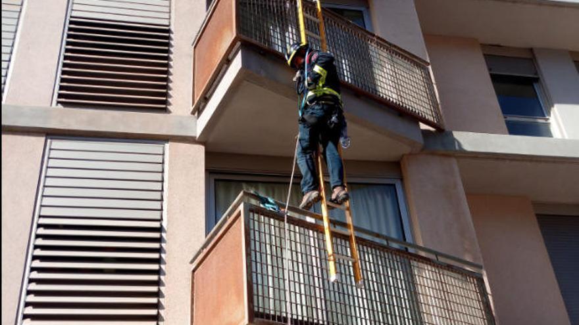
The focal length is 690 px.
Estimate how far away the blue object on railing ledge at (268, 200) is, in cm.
675.0
